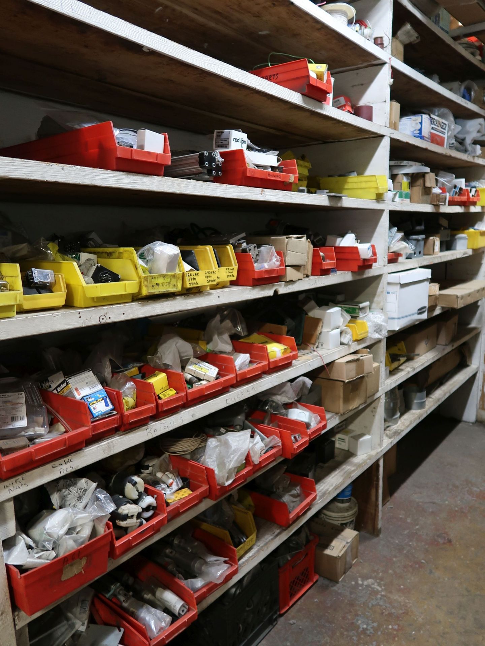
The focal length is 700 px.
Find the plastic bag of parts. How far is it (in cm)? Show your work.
Pixel: (227, 455)
Edges: (215, 478), (240, 431)
Apparent size = sqrt((240 - 215)**2 + (478 - 431)**2) = 53 px
Actual size ~ 16.5 cm
Depth = focal length * actual size / apparent size = 700 * 16.5 / 53 = 217.9 cm
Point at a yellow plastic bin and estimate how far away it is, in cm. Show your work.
Pixel: (94, 290)
Edges: (23, 270), (139, 288)
Apparent size = sqrt((139 - 23)**2 + (288 - 270)**2) = 117 px
Actual size ~ 29.6 cm
Depth = focal length * actual size / apparent size = 700 * 29.6 / 117 = 177.1 cm
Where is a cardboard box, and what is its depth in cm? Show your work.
Pixel: (334, 549)
Edges: (330, 523), (339, 580)
Apparent size = sqrt((339 - 330)**2 + (580 - 523)**2) = 58 px
Actual size ~ 24.4 cm
Depth = focal length * actual size / apparent size = 700 * 24.4 / 58 = 294.5 cm
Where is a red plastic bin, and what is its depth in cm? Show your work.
Pixel: (59, 575)
Edges: (13, 599), (108, 549)
Apparent size = sqrt((108 - 13)**2 + (599 - 549)**2) = 107 px
Actual size ~ 25.6 cm
Depth = focal length * actual size / apparent size = 700 * 25.6 / 107 = 167.5 cm
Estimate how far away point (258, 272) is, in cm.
218.3
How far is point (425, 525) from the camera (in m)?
3.30
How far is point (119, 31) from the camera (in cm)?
165.4
